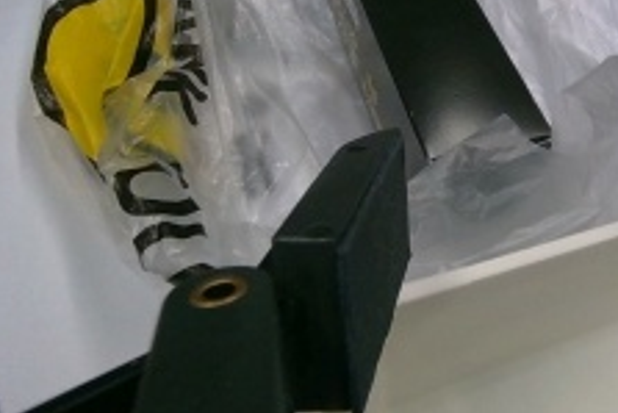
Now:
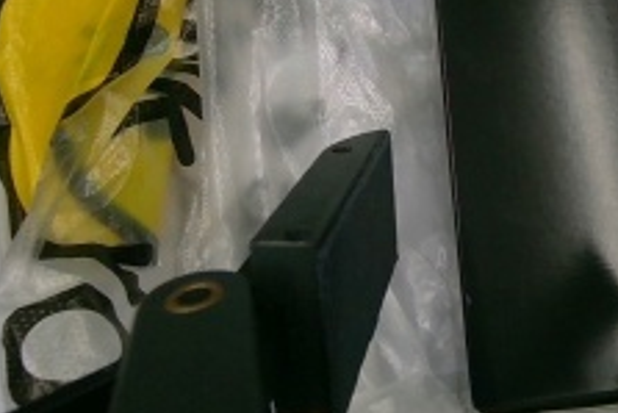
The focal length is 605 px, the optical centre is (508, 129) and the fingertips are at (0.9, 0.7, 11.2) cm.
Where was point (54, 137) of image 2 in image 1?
[100, 110]
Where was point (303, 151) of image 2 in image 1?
[272, 117]
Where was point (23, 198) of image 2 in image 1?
[86, 149]
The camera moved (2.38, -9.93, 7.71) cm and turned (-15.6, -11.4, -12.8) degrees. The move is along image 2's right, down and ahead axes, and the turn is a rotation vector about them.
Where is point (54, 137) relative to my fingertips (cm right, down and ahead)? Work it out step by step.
Match in image 1: (100, 110)
Lens distortion: small
Corrected for the turn = (100, 110) rotated by (15.6, 11.4, 12.8) degrees = (268, -124)
Disparity in y = -124 - 137 = -261 px
Pixels from centre = -124 - 129 = -253 px
Depth = (focal length × move down - pixels from centre × move ahead) / disparity = (605 × (-9.93) - (-253) × 7.71) / (-261) = (-6007.65 - (-1950.63)) / (-261) = -4057.02 / (-261) = 15.5 cm
Right of the camera ≈ -11.8 cm
Down from the camera ≈ 0.2 cm
Offset = (right, down, depth) - fingertips = (-11.8, 0.2, 15.5) - (0.9, 0.7, 11.2) = (-12.7, -0.5, 4.3) cm
Between the fingers? no
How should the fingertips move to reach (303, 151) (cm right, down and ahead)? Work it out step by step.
Match in image 1: (272, 117)
Lens distortion: small
Corrected for the turn = (272, 117) rotated by (15.6, 11.4, 12.8) degrees = (420, -86)
Disparity in y = -86 - 151 = -237 px
Pixels from centre = -86 - 129 = -215 px
Depth = (focal length × move down - pixels from centre × move ahead) / disparity = (605 × (-9.93) - (-215) × 7.71) / (-237) = (-6007.65 - (-1657.65)) / (-237) = -4350 / (-237) = 18.4 cm
Right of the camera = (x - centre x) × depth / focal length = (303 - 508) × 18.4 / 605 = -6.2 cm
Down from the camera = (y - centre y) × depth / focal length = (151 - 129) × 18.4 / 605 = 0.7 cm
Offset = (right, down, depth) - fingertips = (-6.2, 0.7, 18.4) - (0.9, 0.7, 11.2) = (-7.1, 0.0, 7.2) cm
Between the fingers? no
